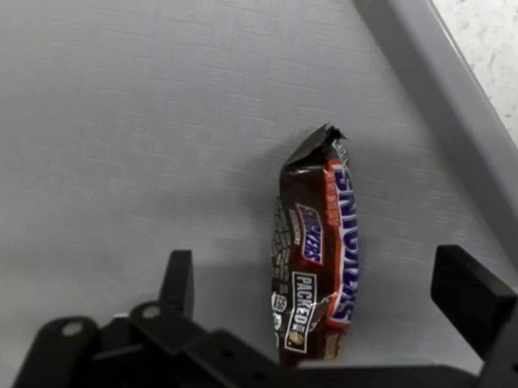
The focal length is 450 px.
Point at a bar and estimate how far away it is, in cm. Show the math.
Position in the image: (314, 264)
Edges: (271, 245), (358, 245)
Apparent span = 358 - 271 = 87 px
True span: about 3.8 cm
Depth = focal length * true span / apparent span = 450 * 3.8 / 87 = 19.7 cm
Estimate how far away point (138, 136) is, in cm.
20.7
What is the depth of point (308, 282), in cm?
19.6
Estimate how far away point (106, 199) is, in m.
0.221
